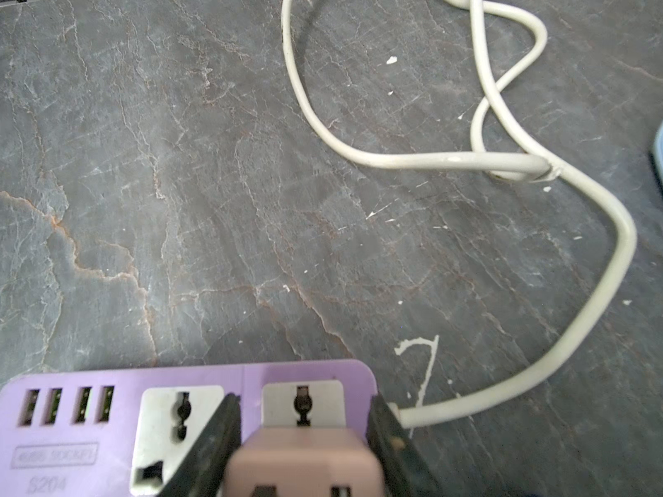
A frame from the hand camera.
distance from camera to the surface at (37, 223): 6 inches.
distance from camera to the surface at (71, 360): 5 inches.
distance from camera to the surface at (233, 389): 4 inches.
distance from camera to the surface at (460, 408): 6 inches.
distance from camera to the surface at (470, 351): 6 inches.
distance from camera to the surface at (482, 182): 8 inches.
